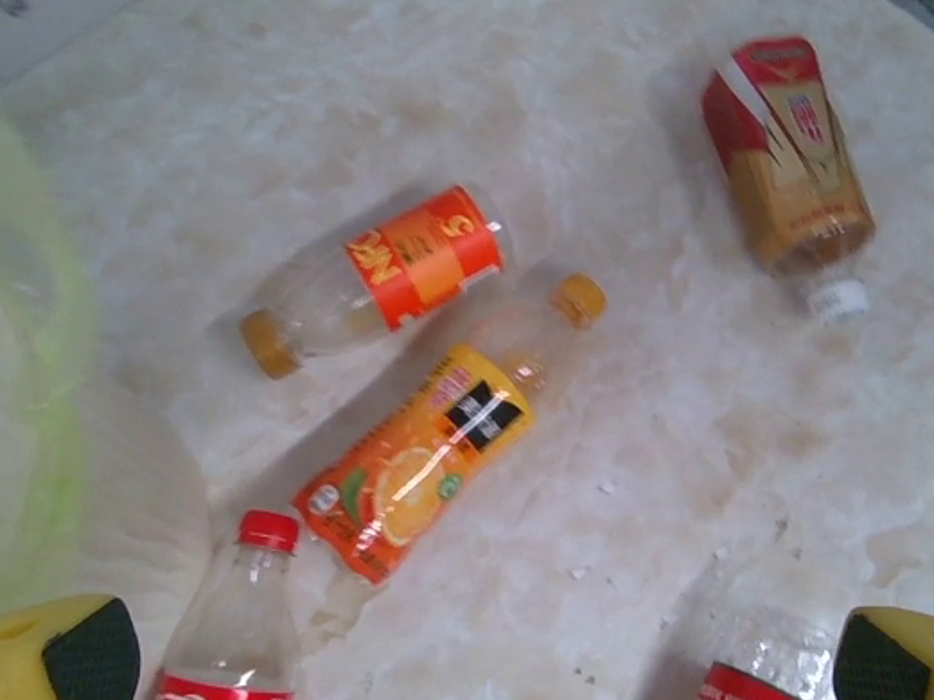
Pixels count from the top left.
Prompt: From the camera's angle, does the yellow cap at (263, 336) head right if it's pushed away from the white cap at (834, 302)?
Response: No

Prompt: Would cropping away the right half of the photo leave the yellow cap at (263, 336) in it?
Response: Yes

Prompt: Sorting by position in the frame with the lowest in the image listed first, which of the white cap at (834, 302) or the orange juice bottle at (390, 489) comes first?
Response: The orange juice bottle

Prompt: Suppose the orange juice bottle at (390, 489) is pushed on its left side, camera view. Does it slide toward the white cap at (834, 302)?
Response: Yes

